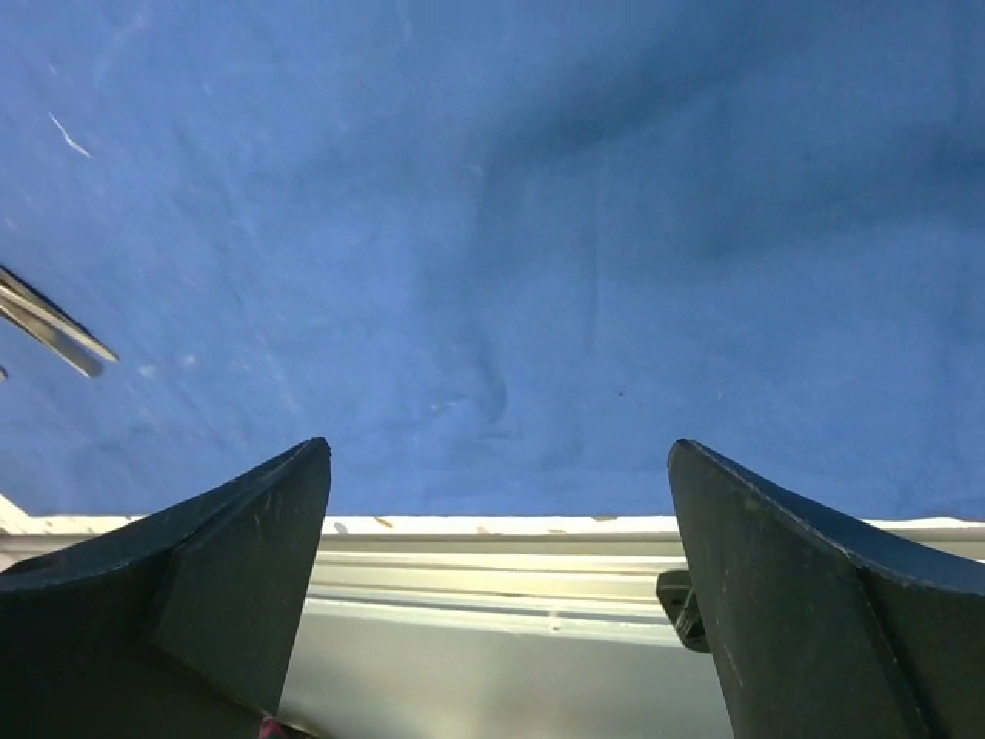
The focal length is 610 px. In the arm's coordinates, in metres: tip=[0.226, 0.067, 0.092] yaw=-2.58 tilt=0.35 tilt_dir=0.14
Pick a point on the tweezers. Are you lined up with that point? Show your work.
Tweezers: at (25, 307)
Where the gripper would land: (576, 279)
Offset right in the image ~ -0.291 m
Offset up in the image ~ -0.071 m
Image right, in the arm's axes = (cos(yaw), sin(yaw)) = (cos(-2.58), sin(-2.58)) = (-0.846, -0.533)
Image up, in the arm's axes = (-sin(yaw), cos(yaw)) = (0.533, -0.846)
Move = offset right * image right + offset up * image up = -0.291 * (-0.846, -0.533) + (-0.071) * (0.533, -0.846) = (0.208, 0.215) m
New position = tip + move = (0.226, 0.067) + (0.208, 0.215) = (0.434, 0.282) m
Distance to move = sqrt(0.208**2 + 0.215**2) = 0.299 m
Lined up (within 0.02 m)? 0.299 >= 0.02, so no
